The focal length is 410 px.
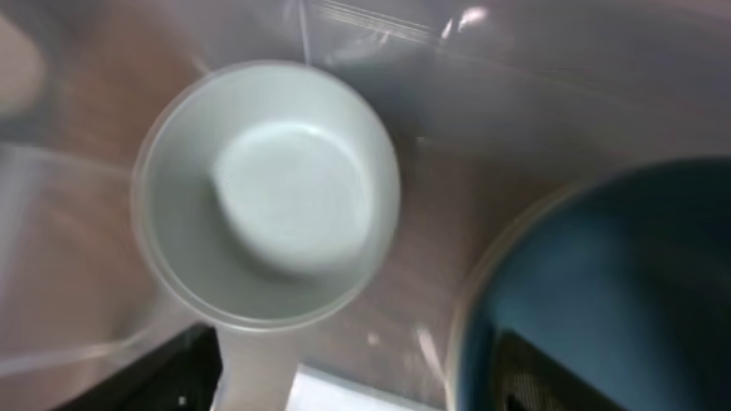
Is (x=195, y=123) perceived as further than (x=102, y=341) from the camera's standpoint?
No

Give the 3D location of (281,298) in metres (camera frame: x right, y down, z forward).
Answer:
(-0.047, 0.052, 0.227)

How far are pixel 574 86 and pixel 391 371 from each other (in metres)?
0.200

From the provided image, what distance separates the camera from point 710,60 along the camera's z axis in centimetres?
25.0

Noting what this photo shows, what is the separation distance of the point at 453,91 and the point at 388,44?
0.051 m

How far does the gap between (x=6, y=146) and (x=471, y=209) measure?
299 millimetres

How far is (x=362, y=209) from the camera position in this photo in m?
0.239

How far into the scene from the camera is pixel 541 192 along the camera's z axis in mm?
242

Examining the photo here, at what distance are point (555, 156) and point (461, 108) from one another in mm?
62

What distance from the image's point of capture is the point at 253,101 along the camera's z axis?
0.716 ft

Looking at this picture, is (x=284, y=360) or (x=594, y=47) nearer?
(x=284, y=360)

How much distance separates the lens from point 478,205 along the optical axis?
24.2 cm

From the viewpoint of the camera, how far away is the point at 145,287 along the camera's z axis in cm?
24.2

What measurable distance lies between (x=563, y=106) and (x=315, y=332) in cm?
19.9

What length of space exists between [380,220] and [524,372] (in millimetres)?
153

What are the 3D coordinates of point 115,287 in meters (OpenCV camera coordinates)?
(-0.154, 0.050, 0.243)

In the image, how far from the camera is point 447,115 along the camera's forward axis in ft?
0.820

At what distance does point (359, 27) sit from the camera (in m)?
0.260

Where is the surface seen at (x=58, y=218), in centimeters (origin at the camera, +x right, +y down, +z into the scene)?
(-19.5, 0.8, 24.9)

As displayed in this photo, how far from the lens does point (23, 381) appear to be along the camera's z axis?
0.235 metres

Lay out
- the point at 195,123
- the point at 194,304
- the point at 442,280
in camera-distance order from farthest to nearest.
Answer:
the point at 442,280, the point at 195,123, the point at 194,304

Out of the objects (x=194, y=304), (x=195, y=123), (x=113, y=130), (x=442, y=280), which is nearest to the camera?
(x=194, y=304)
